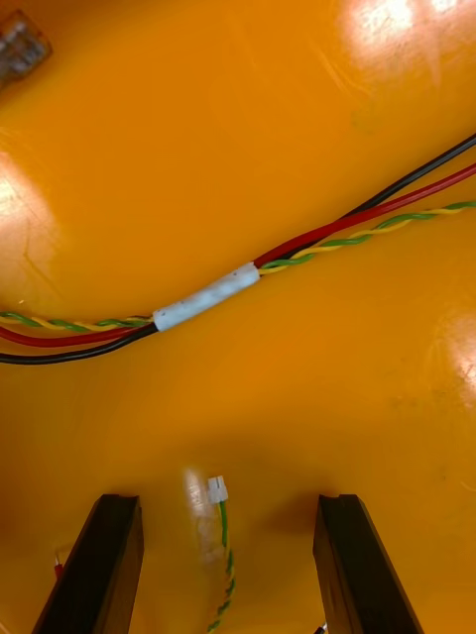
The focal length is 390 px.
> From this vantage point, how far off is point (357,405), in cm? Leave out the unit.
9.6
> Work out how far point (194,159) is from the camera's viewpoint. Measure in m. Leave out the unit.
0.078
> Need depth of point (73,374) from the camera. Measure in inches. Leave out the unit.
3.5
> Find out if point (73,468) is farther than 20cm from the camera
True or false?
False
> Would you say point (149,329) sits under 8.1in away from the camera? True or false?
True
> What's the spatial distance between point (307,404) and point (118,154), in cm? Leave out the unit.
7.0
